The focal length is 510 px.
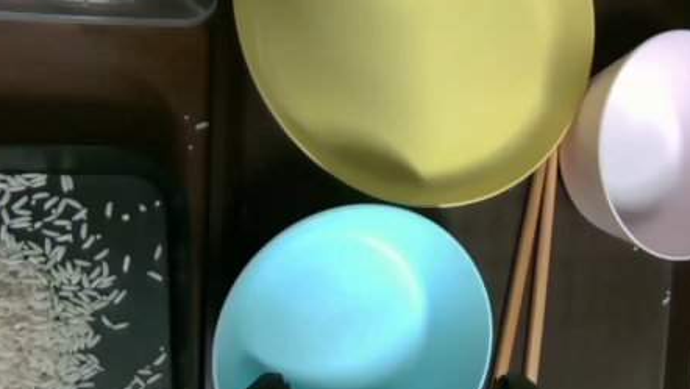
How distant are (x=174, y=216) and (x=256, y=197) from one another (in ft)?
0.120

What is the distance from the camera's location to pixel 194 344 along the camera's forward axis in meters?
0.233

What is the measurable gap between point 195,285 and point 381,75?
0.435 ft

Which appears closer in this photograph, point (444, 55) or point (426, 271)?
point (426, 271)

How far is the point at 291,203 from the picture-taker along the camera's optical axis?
0.799 ft

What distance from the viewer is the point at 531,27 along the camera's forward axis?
0.274 meters

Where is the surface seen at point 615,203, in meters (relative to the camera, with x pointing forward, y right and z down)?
(0.293, 0.164, 0.005)

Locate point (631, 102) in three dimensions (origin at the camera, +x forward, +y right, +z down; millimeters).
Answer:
(288, 169, -55)

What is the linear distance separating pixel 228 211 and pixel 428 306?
0.106 meters

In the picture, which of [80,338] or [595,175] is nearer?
[80,338]

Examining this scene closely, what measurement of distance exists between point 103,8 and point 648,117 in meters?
0.292

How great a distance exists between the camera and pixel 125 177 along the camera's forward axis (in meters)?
0.224

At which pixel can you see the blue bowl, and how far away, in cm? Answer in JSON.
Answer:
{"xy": [355, 335], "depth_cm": 24.9}

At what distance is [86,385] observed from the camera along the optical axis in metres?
0.221

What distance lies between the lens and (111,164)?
0.223 m

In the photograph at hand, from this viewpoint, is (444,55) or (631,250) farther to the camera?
(631,250)

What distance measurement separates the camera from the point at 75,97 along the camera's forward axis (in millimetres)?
221

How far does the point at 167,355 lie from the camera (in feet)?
0.753
